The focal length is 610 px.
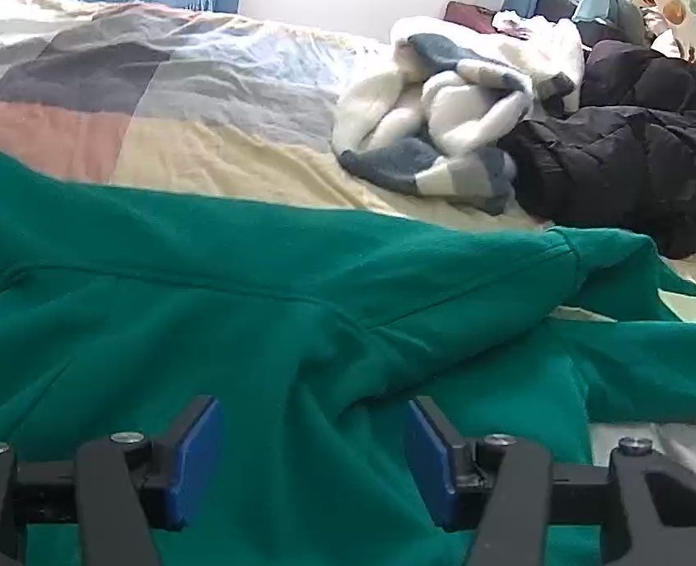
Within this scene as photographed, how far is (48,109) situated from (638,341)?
0.652 metres

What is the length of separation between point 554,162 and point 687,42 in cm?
130.2

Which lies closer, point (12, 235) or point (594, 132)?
point (12, 235)

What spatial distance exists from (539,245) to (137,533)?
0.420 m

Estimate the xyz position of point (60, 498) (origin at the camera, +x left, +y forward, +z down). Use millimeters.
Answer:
(47, 89, 36)

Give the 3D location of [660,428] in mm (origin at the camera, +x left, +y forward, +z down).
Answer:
(-246, 432, 115)

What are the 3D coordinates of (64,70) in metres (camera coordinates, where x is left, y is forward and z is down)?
(0.362, 0.700, -0.273)

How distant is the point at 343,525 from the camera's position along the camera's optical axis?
0.998 feet

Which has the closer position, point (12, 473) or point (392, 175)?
point (12, 473)

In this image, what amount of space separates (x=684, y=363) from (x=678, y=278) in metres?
0.119

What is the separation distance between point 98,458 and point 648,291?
1.738ft

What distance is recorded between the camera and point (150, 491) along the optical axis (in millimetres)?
97

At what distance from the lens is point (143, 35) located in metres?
0.817

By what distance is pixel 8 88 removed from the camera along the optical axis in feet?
2.127

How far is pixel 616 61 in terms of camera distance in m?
0.874

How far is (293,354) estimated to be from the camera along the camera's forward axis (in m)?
0.361

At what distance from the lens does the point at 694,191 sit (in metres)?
0.674

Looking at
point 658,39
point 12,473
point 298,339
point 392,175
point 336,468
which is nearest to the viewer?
point 12,473

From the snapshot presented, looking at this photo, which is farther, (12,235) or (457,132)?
(457,132)

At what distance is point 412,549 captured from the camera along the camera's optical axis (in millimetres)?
291

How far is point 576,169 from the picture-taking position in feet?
2.045

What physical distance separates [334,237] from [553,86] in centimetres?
49.8

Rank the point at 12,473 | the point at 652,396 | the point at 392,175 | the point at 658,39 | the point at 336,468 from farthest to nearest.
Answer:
1. the point at 658,39
2. the point at 392,175
3. the point at 652,396
4. the point at 336,468
5. the point at 12,473
